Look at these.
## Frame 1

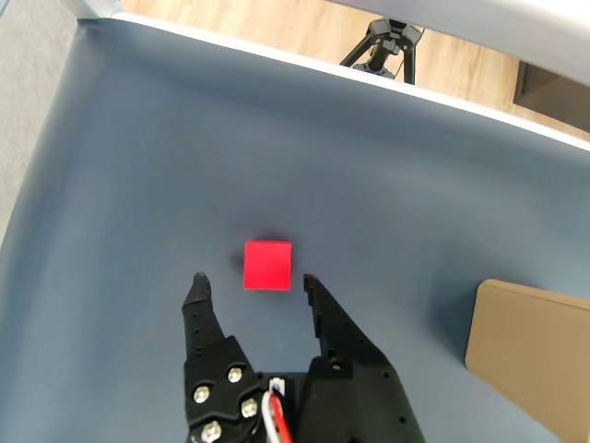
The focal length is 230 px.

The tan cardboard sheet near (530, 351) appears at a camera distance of 0.13 meters.
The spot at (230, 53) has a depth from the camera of 0.18 meters.
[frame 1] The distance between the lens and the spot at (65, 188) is 0.18 meters.
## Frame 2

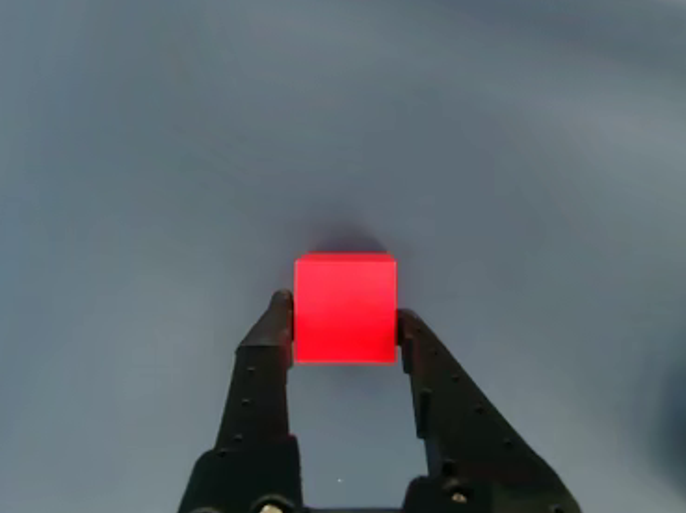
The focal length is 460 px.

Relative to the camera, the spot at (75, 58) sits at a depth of 0.16 meters.
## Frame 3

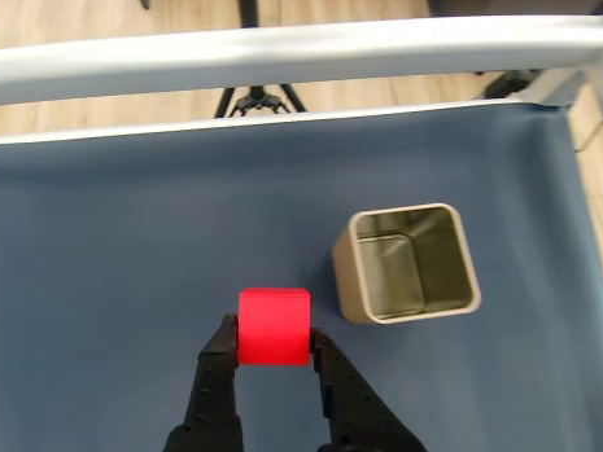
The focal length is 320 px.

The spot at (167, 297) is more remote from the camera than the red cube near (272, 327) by 0.13 meters.
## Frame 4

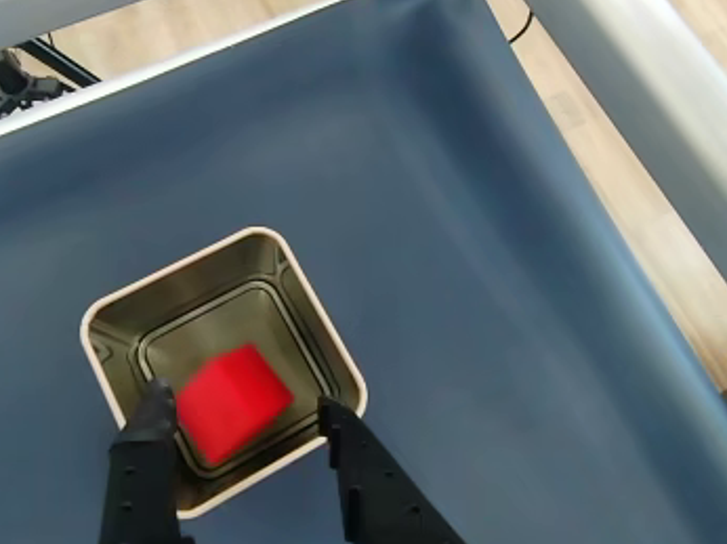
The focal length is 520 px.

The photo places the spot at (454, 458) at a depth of 0.26 meters.
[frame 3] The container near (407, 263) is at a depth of 0.29 meters.
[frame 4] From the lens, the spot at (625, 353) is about 0.28 meters away.
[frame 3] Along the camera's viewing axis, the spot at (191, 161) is 0.30 meters out.
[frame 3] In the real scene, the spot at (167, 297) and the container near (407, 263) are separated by 0.21 meters, point to point.
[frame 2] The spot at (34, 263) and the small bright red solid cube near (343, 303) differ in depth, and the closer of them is the small bright red solid cube near (343, 303).
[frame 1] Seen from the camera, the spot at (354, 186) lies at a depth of 0.18 meters.
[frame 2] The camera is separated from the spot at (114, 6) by 0.16 meters.
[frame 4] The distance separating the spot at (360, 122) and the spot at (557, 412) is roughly 0.19 meters.
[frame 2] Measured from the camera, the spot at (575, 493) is 0.16 meters away.
